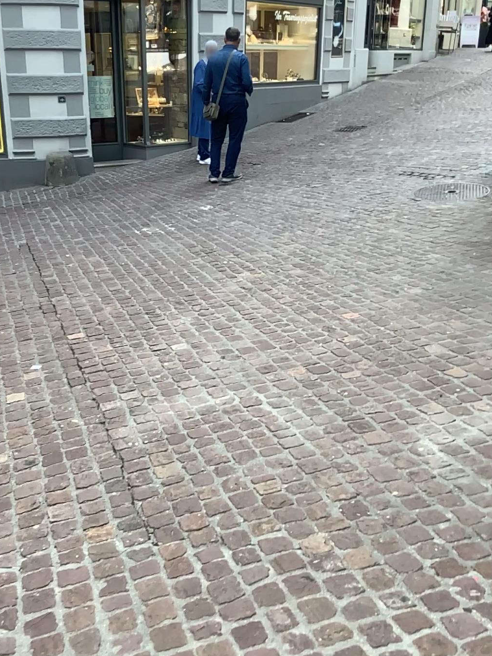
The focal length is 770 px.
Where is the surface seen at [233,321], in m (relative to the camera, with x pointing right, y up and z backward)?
(-0.08, 0.04, -4.58)

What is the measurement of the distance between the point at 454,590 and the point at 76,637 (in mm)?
1063

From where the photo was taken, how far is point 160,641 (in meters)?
2.06

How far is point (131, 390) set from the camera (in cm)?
374

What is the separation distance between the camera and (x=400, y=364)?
3.75 meters

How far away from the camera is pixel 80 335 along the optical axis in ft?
15.0

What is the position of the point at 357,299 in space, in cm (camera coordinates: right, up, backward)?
(68, 17, -478)

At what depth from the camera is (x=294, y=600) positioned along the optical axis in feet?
7.11

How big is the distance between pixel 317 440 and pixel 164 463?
615 millimetres

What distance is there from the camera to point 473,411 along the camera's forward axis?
323 centimetres

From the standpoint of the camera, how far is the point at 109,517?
105 inches

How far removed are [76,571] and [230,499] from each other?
61 cm

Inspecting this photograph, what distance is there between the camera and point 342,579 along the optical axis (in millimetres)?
2241

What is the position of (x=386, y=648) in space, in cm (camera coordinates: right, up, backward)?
(36, -82, -197)

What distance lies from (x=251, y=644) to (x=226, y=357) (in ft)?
7.01

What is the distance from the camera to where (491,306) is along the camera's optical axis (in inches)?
176
